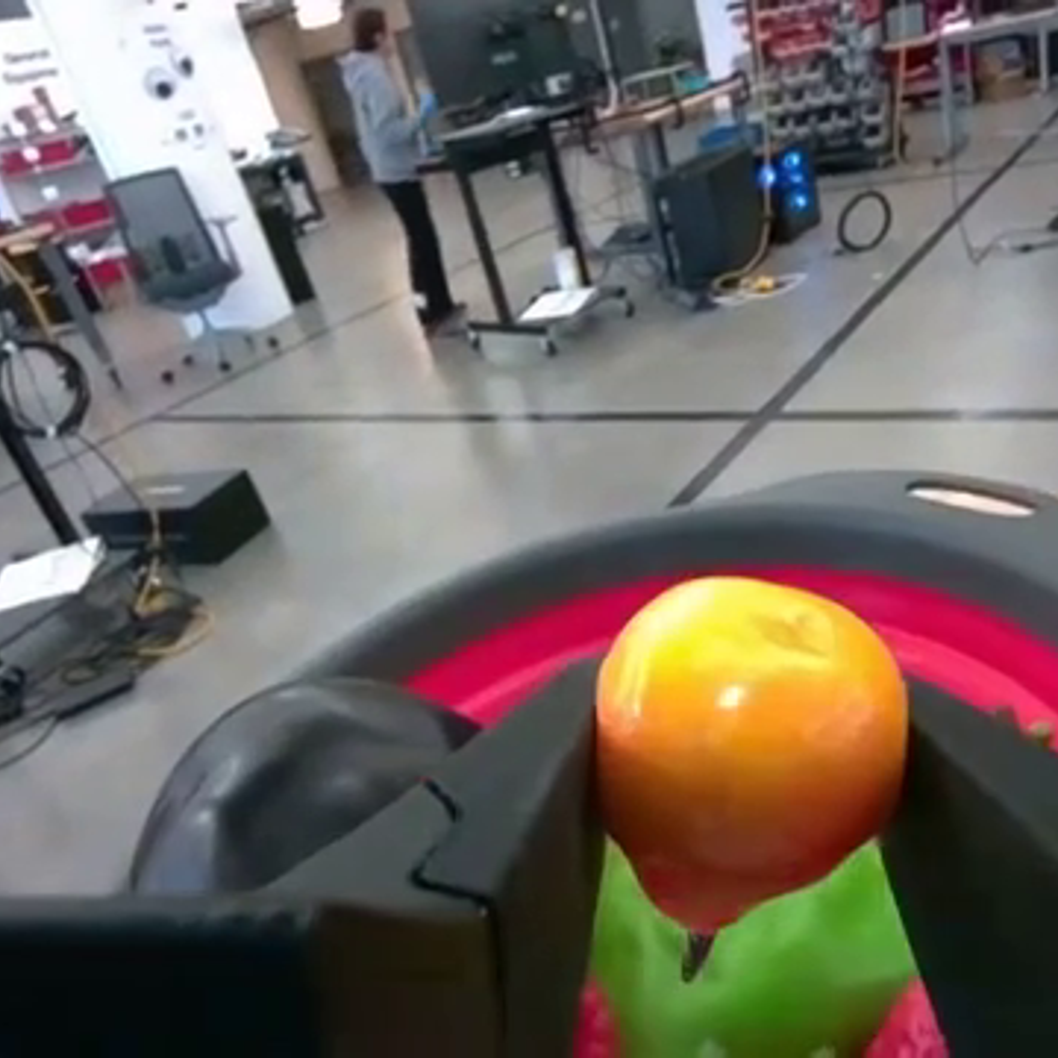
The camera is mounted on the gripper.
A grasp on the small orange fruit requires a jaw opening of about 3 centimetres.
